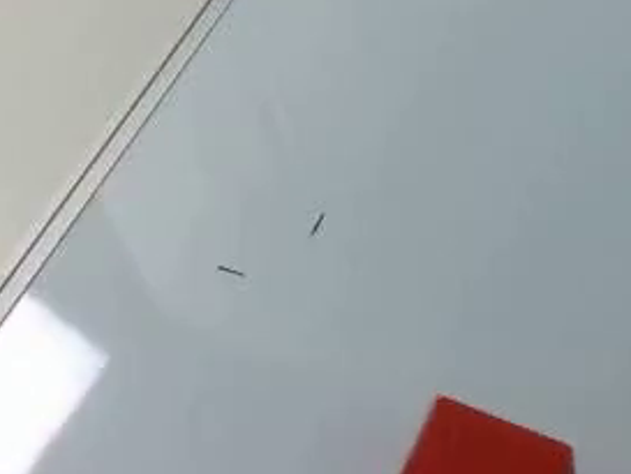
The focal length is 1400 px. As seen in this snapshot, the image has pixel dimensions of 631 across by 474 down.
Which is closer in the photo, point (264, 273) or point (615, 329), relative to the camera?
point (615, 329)

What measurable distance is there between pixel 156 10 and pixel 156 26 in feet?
0.03

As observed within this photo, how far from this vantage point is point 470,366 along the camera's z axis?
1.751 feet

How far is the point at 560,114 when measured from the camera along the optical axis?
58.5 cm

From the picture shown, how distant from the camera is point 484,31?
616 mm

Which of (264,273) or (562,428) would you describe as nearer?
(562,428)

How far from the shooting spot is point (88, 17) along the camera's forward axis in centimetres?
68.3

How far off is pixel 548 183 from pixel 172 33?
0.20 m

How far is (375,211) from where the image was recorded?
580mm

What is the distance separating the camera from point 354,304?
559 millimetres

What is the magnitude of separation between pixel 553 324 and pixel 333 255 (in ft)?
0.31

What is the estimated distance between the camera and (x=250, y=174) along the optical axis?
604 mm

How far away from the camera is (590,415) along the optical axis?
513mm

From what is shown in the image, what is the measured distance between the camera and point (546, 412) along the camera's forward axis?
51.7 cm

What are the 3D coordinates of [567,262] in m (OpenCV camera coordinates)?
(0.098, 0.010, 0.548)

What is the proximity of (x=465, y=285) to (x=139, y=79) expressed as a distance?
19.5 centimetres

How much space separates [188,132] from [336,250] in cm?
9.6

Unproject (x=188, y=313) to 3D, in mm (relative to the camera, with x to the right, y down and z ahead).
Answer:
(-52, 31, 574)

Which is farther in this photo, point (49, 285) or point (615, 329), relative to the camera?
point (49, 285)

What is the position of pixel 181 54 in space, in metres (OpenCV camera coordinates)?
(-0.061, -0.084, 0.649)

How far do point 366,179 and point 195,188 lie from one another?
0.247ft
